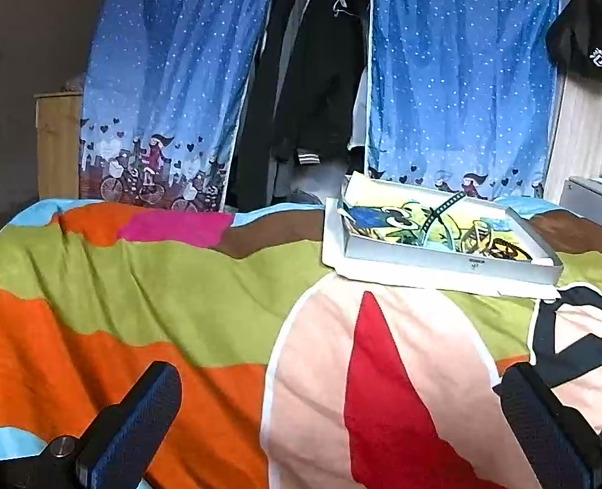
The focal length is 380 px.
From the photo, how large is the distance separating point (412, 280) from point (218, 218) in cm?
41.2

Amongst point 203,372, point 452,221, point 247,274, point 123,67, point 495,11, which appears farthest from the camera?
point 123,67

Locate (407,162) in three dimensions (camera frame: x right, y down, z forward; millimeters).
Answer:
(340, -269, 1186)

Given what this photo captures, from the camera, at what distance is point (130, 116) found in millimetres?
1184

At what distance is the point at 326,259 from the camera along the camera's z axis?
49.5 centimetres

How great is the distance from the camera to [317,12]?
41.92 inches

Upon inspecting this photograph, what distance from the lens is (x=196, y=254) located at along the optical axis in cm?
54.0

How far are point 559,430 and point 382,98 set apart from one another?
1.17m

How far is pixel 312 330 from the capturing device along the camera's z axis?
16.25 inches

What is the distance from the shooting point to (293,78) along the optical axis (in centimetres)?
111.9

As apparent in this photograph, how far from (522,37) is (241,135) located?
3.303 feet

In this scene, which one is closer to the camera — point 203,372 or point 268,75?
point 203,372

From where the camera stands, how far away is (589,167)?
3.782 feet

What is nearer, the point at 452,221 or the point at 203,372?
the point at 203,372

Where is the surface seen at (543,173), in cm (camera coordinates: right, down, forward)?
(84.0, -25.6, 112.6)

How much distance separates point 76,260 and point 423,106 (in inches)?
42.18

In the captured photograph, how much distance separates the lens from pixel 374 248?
49.3 cm

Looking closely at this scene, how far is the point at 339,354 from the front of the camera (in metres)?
0.40

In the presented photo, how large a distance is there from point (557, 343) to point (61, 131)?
69.95 inches

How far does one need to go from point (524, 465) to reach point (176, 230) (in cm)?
59.8

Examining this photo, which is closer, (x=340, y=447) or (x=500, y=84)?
(x=340, y=447)

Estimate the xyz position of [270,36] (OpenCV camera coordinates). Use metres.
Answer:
(-0.110, -0.659, 1.084)

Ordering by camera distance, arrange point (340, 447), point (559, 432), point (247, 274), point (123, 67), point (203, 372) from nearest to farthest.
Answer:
point (559, 432) → point (340, 447) → point (203, 372) → point (247, 274) → point (123, 67)
